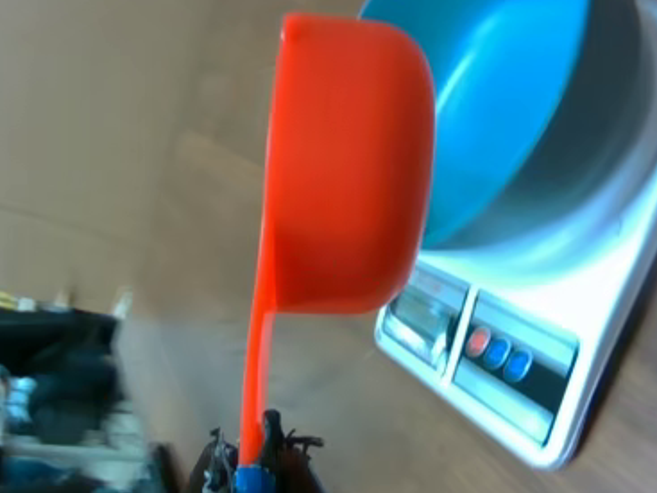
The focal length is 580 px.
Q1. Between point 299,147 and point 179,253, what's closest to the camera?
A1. point 299,147

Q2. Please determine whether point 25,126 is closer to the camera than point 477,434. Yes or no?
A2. no

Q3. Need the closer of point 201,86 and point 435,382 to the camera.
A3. point 435,382

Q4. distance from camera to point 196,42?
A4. about 96.7 cm

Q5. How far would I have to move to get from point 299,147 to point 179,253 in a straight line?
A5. about 77.7 cm

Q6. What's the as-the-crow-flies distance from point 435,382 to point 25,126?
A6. about 80.9 cm

